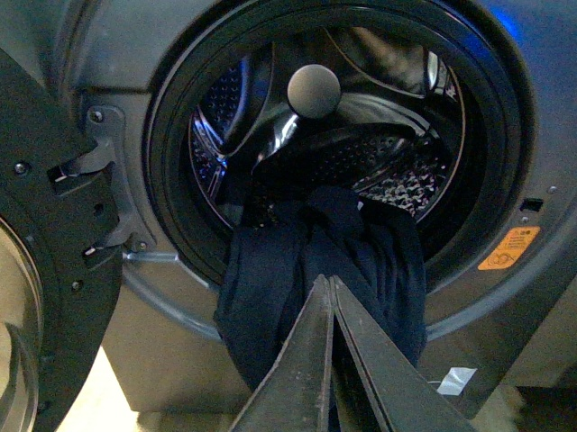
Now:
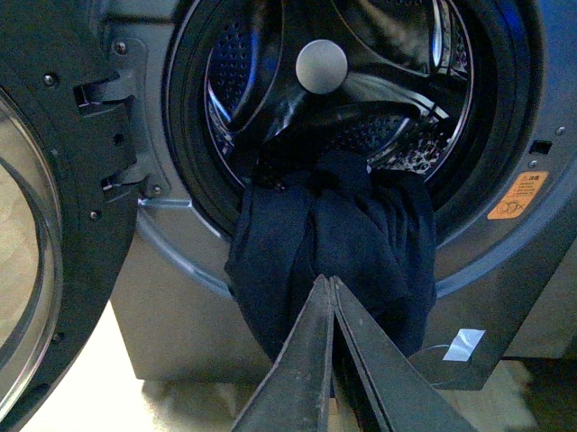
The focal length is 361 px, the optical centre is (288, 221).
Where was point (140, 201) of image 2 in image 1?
[125, 255]
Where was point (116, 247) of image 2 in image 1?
[101, 310]
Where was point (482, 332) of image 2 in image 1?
[474, 370]
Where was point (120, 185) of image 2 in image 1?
[103, 248]
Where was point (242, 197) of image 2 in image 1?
[229, 246]
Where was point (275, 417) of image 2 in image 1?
on the gripper
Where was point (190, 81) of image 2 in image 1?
[171, 144]
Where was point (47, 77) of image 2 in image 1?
[18, 166]
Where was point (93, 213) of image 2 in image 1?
[75, 283]
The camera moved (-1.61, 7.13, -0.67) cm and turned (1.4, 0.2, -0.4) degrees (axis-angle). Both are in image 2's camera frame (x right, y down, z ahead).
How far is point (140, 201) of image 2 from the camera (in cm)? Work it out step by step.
Match in image 1: (125, 255)
Lens distortion: small
Corrected for the turn = (125, 255) rotated by (-1.4, -0.2, 0.4) degrees = (123, 263)
Shift in y = 263 - 201 = 62 px
Pixels from centre = 263 - 221 = 42 px
Depth = (focal length * move down - pixels from centre * move ahead) / shift = (361 * 7.13 - 42 * (-0.67)) / 62 = (2573.93 - (-28.14)) / 62 = 2602.07 / 62 = 42.0 cm
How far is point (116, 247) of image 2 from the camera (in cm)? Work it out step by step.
Match in image 1: (101, 310)
Lens distortion: small
Corrected for the turn = (101, 310) rotated by (-1.4, -0.2, 0.4) degrees = (98, 318)
Shift in y = 318 - 247 = 71 px
Pixels from centre = 318 - 221 = 97 px
Depth = (focal length * move down - pixels from centre * move ahead) / shift = (361 * 7.13 - 97 * (-0.67)) / 71 = (2573.93 - (-64.99)) / 71 = 2638.92 / 71 = 37.2 cm
